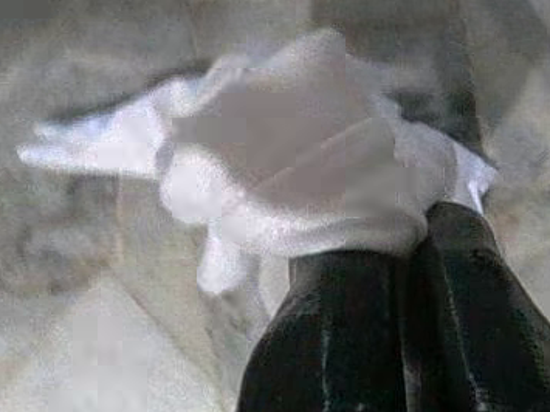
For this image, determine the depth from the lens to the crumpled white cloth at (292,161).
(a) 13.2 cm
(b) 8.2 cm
b
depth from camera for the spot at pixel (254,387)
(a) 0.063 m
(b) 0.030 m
a
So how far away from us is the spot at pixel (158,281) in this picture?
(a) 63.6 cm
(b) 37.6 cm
a
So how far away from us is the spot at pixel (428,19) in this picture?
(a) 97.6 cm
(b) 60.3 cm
b
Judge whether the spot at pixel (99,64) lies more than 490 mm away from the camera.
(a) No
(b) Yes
b
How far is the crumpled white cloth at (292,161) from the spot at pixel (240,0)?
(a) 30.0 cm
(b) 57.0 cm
b
